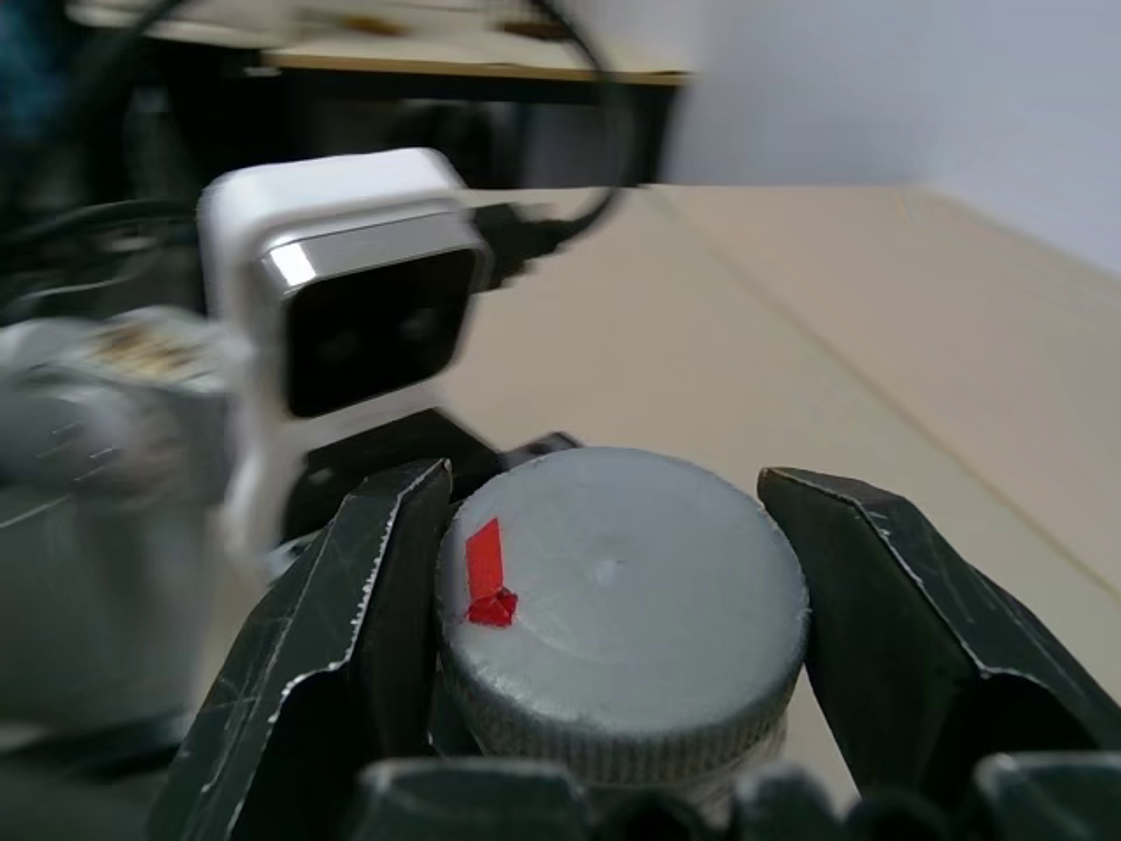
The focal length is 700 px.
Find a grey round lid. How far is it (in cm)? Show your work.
Location: (643, 661)
Endpoints: (440, 616), (806, 616)
Apparent size = 806 - 440 = 366 px
Physical size ~ 4.2 cm
Depth = focal length * physical size / apparent size = 700 * 4.2 / 366 = 8.0 cm
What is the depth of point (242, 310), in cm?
12.6
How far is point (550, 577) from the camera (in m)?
0.081
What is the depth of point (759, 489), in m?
0.103
